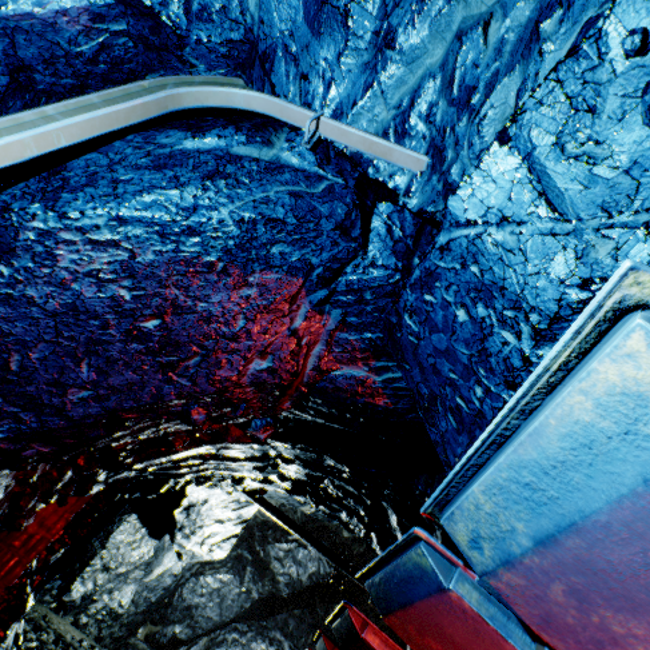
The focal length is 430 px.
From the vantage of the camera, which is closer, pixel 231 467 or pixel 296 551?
pixel 231 467

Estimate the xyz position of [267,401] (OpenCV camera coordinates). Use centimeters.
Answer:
(-44, 60, 343)

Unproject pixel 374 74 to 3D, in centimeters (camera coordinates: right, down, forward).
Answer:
(30, -148, 251)

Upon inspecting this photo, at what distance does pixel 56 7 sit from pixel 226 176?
1.20 metres

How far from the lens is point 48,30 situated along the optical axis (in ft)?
8.19

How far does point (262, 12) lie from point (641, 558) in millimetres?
3184

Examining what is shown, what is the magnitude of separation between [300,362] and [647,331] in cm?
244

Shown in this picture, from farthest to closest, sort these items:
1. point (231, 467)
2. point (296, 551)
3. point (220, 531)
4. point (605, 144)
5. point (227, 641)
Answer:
point (296, 551), point (227, 641), point (220, 531), point (231, 467), point (605, 144)

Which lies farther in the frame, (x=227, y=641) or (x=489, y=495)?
(x=227, y=641)

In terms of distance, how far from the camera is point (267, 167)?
2679 mm

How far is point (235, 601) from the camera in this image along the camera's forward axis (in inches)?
590

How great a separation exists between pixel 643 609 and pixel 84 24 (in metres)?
3.79

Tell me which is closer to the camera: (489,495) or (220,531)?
(489,495)

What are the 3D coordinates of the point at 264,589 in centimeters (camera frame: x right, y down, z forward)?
(-208, 941, 1537)

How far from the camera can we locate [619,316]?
105 cm

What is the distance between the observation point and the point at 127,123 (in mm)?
2512

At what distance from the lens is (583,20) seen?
1.72 meters

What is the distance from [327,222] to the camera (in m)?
2.72

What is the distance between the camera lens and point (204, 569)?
15.2 meters

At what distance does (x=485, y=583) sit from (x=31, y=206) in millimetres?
2961

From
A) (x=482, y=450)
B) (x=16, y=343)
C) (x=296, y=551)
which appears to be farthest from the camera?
(x=296, y=551)

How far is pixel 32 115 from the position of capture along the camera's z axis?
2.26 meters

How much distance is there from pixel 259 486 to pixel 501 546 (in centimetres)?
686
